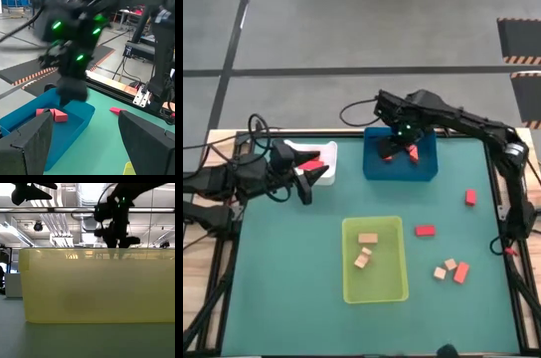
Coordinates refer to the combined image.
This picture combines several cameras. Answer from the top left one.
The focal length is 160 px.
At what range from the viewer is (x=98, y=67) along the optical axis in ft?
9.899

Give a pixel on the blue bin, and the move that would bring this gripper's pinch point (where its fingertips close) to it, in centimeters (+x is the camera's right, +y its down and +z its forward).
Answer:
(61, 133), offset (-8.3, 12.6, 37.7)

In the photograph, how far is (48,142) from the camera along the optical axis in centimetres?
9.0

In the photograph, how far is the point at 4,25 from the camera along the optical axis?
421.1cm

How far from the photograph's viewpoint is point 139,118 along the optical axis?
0.093 metres

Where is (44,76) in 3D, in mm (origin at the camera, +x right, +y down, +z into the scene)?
(-654, -167, 2362)

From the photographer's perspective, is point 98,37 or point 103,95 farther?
point 103,95

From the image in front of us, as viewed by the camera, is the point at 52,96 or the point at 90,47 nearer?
the point at 90,47

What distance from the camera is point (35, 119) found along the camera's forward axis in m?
0.084

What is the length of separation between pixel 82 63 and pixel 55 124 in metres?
0.276

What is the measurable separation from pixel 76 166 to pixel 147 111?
401 millimetres

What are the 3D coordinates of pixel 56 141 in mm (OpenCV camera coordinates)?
(-94, 160, 460)

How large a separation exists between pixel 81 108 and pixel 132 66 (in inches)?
119.93

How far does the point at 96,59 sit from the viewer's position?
10.877ft

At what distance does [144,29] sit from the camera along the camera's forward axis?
3.563ft

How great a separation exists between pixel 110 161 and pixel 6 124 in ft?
1.018

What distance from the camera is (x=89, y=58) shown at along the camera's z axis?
1.073 ft

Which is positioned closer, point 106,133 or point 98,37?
point 98,37
